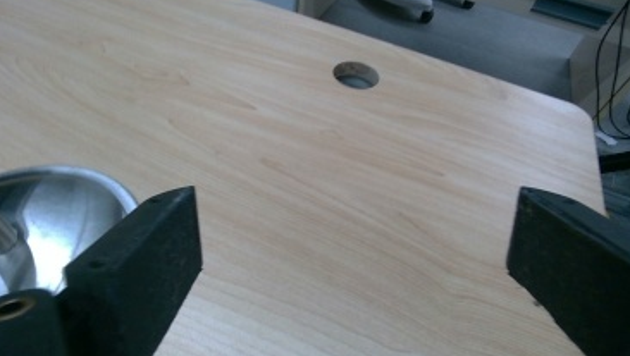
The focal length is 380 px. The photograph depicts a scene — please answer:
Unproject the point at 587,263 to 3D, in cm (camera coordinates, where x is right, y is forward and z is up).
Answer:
(5.2, 7.0, -1.7)

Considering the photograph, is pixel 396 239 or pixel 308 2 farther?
pixel 308 2

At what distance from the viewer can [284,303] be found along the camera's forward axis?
0.230m

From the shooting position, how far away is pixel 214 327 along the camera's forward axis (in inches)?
8.50

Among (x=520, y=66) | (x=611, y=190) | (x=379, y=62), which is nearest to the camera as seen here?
(x=379, y=62)

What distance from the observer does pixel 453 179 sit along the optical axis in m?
0.313

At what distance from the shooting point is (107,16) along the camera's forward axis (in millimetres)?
421

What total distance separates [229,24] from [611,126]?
154.1 centimetres

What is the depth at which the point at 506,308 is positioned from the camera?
24.2 centimetres

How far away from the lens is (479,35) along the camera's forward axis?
178.7 cm

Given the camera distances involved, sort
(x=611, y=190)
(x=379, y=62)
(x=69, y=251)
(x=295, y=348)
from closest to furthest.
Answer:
(x=295, y=348), (x=69, y=251), (x=379, y=62), (x=611, y=190)

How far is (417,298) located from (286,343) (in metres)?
0.088

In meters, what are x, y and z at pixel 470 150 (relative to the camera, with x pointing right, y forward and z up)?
(0.143, 0.339, 0.025)

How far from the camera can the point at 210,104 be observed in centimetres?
34.2

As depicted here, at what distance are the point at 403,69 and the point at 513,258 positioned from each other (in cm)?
35.3

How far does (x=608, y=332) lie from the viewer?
0.219 ft

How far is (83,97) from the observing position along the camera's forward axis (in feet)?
1.085

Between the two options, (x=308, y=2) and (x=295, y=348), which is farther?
(x=308, y=2)

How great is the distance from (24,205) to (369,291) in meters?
0.236

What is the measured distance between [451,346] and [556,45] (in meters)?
2.086

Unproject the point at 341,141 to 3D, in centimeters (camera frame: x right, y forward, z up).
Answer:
(2.4, 32.8, 3.2)

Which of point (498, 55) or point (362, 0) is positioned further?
point (362, 0)

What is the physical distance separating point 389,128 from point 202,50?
0.213m
